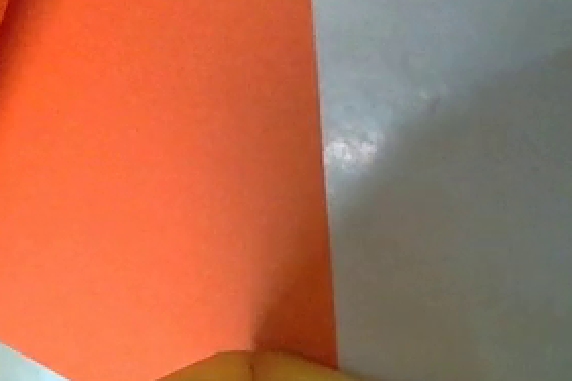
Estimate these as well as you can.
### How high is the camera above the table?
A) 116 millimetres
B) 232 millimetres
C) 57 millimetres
C) 57 millimetres

